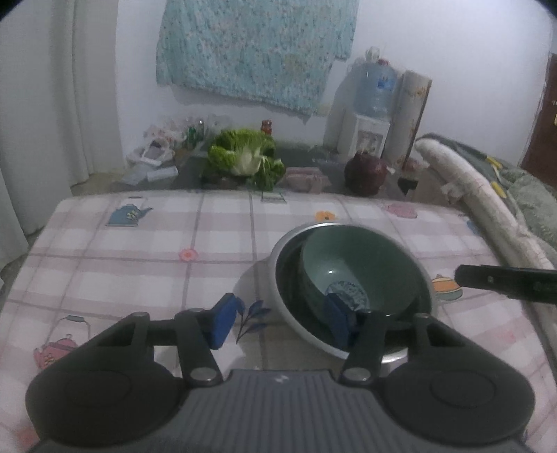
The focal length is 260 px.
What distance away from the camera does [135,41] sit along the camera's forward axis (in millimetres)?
1040

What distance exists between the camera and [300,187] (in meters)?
0.55

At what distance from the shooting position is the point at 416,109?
5.143 feet

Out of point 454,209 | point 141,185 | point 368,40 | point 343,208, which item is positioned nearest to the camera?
point 343,208

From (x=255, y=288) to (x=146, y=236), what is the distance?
0.16 m

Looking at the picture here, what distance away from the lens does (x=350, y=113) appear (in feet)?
5.49

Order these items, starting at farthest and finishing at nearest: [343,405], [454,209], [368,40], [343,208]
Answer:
[368,40] → [454,209] → [343,208] → [343,405]

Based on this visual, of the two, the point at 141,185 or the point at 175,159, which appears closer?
the point at 141,185

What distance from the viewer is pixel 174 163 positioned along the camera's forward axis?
1434 millimetres

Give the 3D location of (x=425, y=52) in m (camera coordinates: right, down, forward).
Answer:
(1.115, -1.415, 1.371)

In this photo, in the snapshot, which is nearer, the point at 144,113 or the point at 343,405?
the point at 343,405

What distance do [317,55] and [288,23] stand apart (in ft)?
1.03

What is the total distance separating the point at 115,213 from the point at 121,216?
0.01 m

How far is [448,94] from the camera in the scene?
156.7 cm

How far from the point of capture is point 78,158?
3.648 ft

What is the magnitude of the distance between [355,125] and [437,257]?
1526 millimetres

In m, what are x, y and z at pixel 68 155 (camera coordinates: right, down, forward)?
(-1.202, -0.463, 1.052)

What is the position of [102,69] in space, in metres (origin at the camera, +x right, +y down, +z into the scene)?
(-0.957, -0.900, 0.929)

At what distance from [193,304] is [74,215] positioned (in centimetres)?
25.7

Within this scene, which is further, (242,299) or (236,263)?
(236,263)

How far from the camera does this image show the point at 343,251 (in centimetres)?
27.0

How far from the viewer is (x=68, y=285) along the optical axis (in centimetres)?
21.6

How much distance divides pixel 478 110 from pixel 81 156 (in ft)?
10.04
